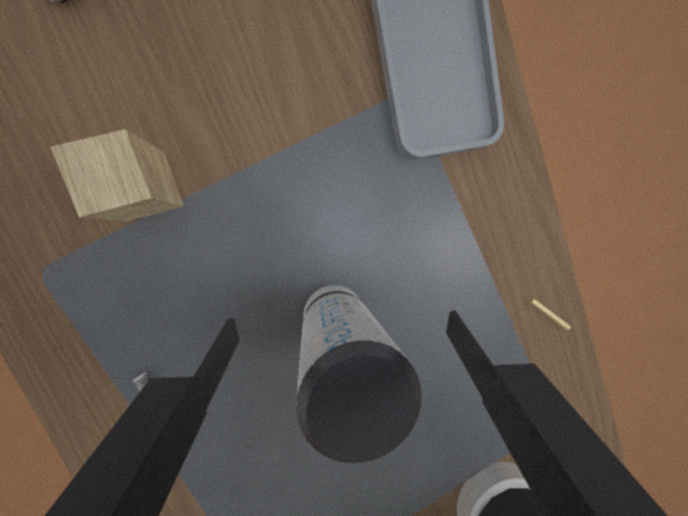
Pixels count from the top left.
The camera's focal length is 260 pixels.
the depth at the tray at [440, 75]?
roughly 229 millimetres
the depth at the spot at [73, 95]?
roughly 199 millimetres
the depth at the block at [117, 176]?
roughly 165 millimetres
the depth at the spot at [132, 372]?
roughly 218 millimetres
the depth at the can at [353, 381]?
roughly 102 millimetres
the depth at the spot at [332, 135]?
roughly 224 millimetres
